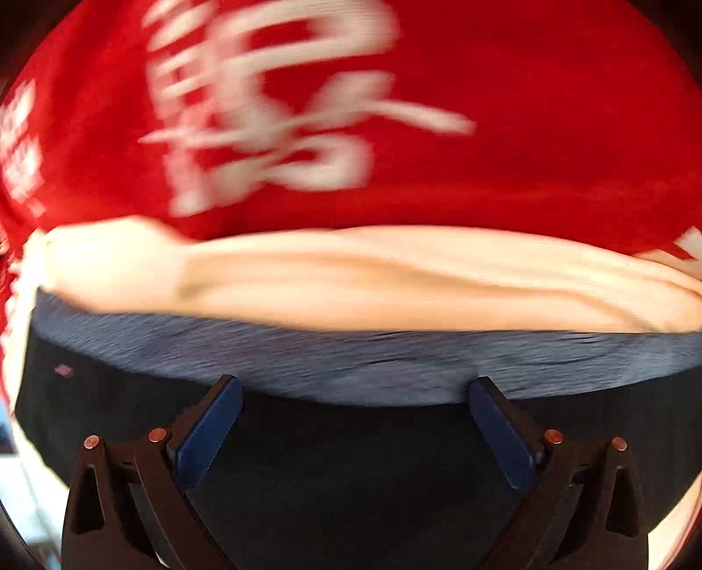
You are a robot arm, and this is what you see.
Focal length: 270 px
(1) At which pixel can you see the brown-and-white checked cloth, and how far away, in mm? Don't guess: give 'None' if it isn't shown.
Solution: None
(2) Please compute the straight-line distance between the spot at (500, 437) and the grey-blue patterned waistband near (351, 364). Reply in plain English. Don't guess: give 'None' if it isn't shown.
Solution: The grey-blue patterned waistband near (351, 364) lies at a distance from the spot at (500, 437) of about 69mm.
